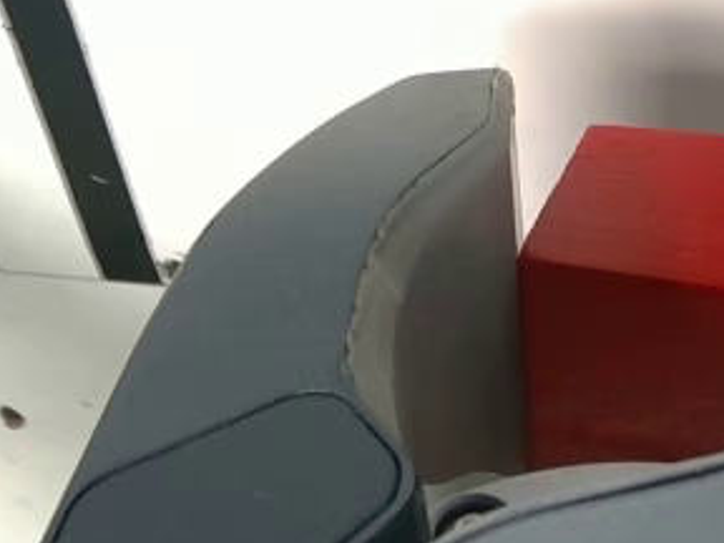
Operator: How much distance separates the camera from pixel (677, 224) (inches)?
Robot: 4.7 in
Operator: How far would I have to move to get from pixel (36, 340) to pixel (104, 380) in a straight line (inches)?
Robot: 0.9 in
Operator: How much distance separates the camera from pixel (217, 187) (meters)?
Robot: 0.260 m
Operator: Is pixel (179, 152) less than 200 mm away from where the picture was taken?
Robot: nope
